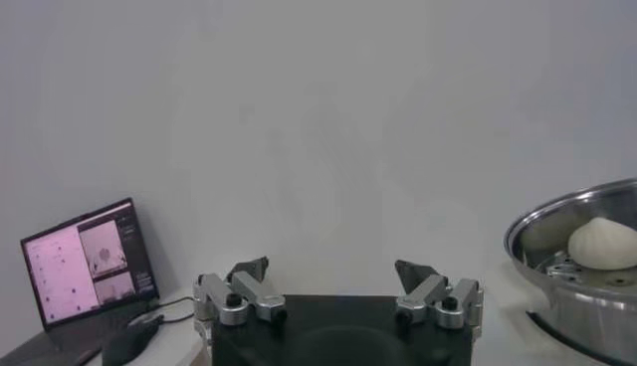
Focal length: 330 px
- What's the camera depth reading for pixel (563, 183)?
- 63.1 cm
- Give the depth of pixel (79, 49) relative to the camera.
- 81.9 cm
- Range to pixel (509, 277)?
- 37.1 cm
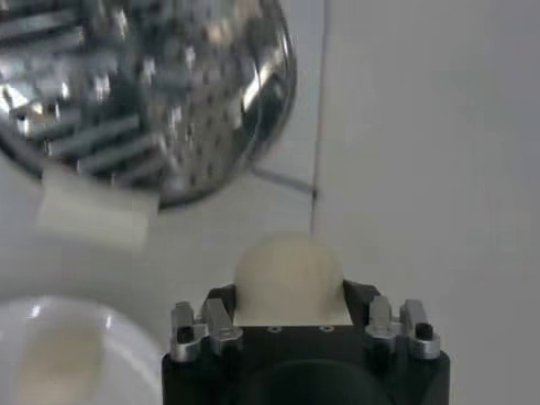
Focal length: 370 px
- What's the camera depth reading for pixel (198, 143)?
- 37.8 cm
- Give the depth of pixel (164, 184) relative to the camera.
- 35.1 cm
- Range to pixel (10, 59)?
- 31.0 cm
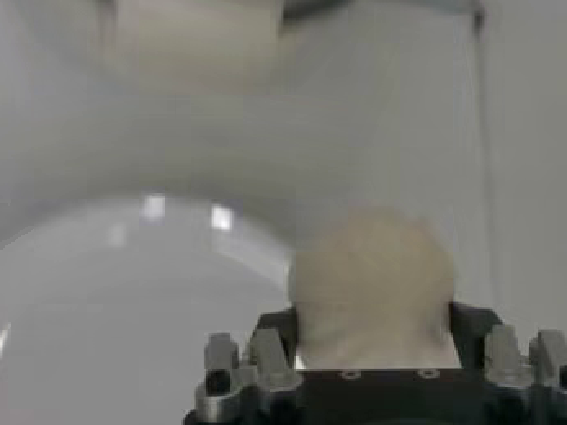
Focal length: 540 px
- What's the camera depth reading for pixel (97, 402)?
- 42.9 cm
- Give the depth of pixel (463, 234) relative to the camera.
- 55.2 cm
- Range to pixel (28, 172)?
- 44.0 cm
